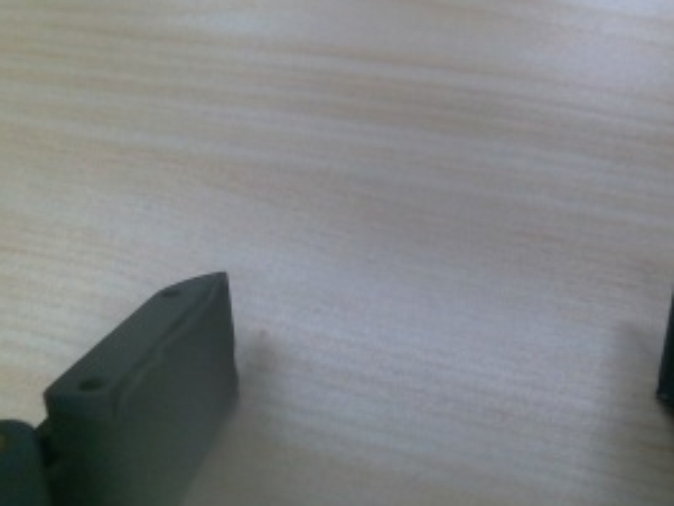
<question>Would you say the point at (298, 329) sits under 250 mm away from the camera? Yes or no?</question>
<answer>yes</answer>
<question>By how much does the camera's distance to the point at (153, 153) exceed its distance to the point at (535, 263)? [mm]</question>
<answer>about 21 mm</answer>
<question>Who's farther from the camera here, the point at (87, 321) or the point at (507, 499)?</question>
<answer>the point at (87, 321)</answer>
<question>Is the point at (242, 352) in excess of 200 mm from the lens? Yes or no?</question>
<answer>no</answer>
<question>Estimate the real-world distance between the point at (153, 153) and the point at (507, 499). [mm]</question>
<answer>about 105 mm</answer>
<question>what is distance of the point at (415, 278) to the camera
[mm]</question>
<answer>about 113 mm</answer>
